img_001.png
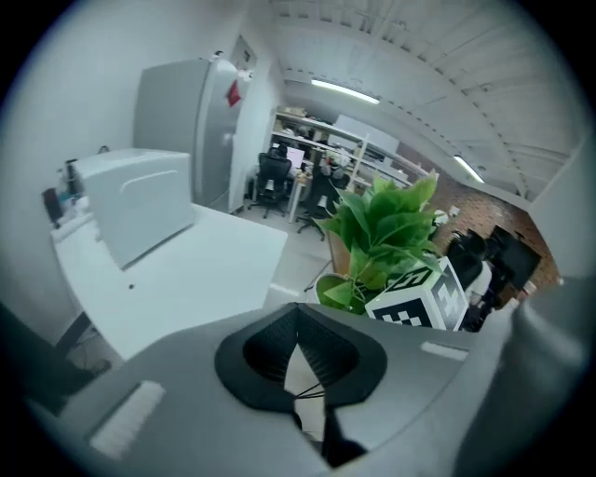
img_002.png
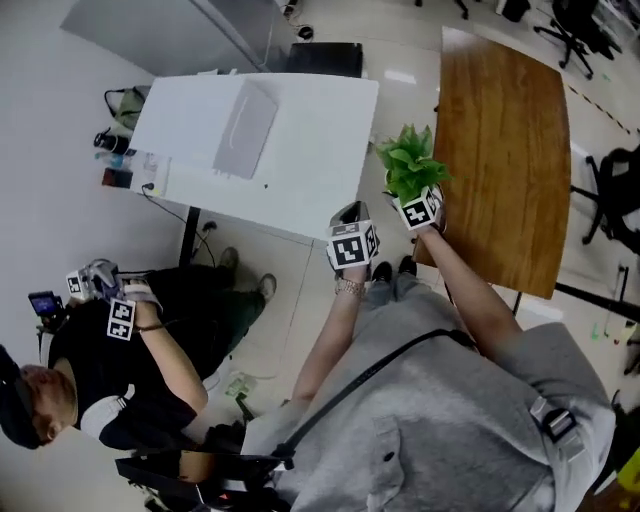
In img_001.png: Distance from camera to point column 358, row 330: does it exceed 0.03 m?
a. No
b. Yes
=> b.
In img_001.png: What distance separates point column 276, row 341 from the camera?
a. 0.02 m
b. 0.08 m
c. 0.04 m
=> b.
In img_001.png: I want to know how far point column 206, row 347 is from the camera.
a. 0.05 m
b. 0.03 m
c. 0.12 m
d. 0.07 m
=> a.
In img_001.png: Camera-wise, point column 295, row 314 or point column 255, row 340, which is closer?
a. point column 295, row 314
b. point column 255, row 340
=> b.
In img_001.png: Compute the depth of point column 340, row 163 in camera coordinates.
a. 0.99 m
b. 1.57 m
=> b.
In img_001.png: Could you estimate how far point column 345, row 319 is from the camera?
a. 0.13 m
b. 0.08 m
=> b.
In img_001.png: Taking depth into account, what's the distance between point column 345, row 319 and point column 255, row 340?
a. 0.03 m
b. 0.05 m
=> b.
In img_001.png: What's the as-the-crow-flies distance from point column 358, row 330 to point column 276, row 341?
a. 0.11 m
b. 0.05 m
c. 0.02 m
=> b.
